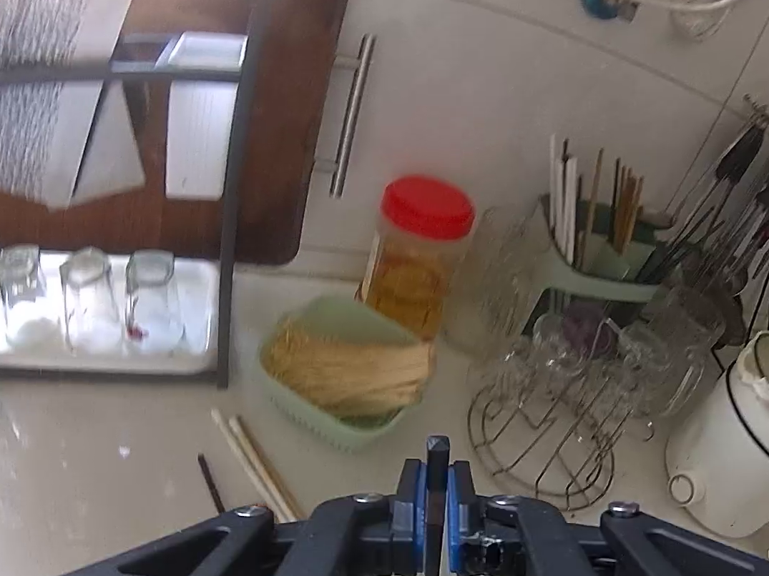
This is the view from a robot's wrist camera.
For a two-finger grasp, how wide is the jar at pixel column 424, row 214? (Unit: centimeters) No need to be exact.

roughly 8 cm

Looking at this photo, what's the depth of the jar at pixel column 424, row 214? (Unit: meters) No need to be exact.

roughly 0.49 m

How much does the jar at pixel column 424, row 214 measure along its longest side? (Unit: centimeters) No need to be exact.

roughly 15 cm

